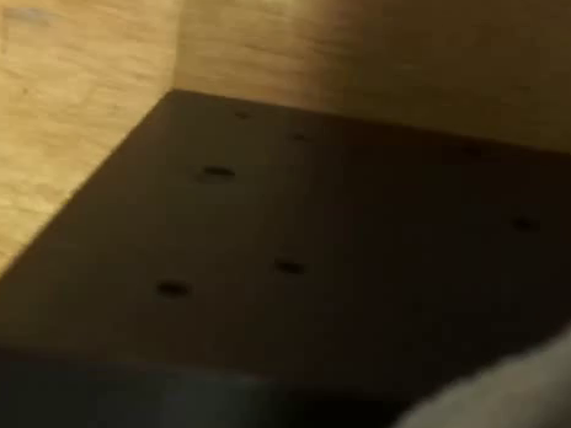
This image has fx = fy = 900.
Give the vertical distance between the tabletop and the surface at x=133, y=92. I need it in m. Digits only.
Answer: 0.000
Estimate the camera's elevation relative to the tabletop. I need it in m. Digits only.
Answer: 0.208
